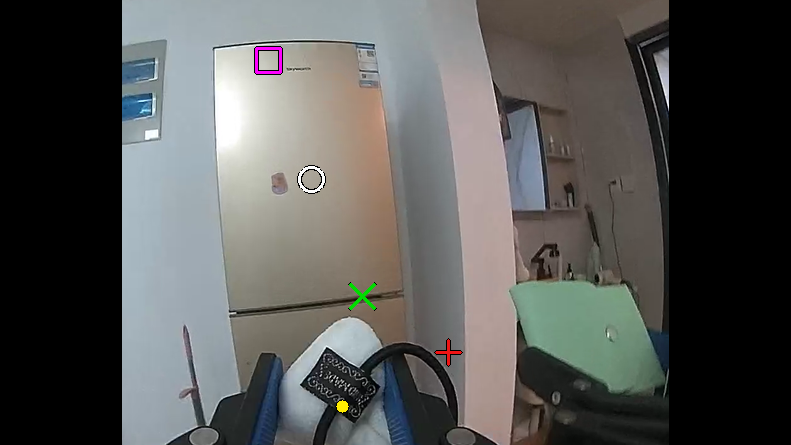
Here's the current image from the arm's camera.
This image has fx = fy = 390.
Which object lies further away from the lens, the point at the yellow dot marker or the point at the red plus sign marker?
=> The point at the red plus sign marker.
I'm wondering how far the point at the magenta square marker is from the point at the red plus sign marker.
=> 122.2cm.
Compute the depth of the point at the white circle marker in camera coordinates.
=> 109.8cm.
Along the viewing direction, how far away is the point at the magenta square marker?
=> 107.7cm.
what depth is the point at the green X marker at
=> 112.4cm.
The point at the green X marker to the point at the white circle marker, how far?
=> 37.5cm.
